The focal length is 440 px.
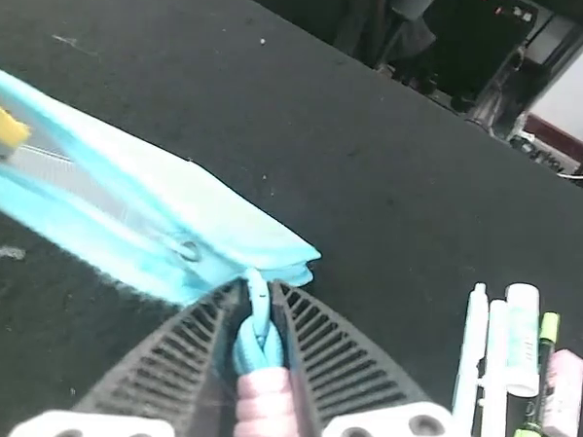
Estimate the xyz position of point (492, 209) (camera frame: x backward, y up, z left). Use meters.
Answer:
(-0.364, 0.007, -0.168)

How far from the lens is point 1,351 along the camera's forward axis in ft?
0.802

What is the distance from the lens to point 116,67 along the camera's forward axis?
373 mm

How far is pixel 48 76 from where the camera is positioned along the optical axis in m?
0.355

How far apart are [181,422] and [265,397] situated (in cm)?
3.9

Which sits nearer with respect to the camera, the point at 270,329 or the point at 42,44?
the point at 270,329

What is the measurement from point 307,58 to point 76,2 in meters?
0.217

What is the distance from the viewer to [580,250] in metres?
0.358

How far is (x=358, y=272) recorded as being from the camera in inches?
12.25

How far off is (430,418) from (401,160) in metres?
0.315

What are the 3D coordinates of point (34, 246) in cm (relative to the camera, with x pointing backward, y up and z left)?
(-28.0, -1.8, 16.1)

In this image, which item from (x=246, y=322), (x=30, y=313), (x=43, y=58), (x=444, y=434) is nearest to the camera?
(x=444, y=434)

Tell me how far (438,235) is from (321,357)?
0.262 m

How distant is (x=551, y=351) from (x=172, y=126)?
0.323m

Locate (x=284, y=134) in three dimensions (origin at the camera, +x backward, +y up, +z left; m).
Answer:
(-0.367, 0.070, 0.006)

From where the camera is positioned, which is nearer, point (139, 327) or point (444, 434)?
point (444, 434)

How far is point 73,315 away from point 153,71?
217 mm

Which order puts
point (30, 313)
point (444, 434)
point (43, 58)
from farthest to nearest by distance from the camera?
1. point (43, 58)
2. point (30, 313)
3. point (444, 434)

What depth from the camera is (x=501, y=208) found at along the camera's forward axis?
1.204 ft

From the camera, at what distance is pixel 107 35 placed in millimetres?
392

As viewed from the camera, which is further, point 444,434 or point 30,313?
point 30,313

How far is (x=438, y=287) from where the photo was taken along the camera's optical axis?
316 mm

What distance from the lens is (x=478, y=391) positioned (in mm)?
283
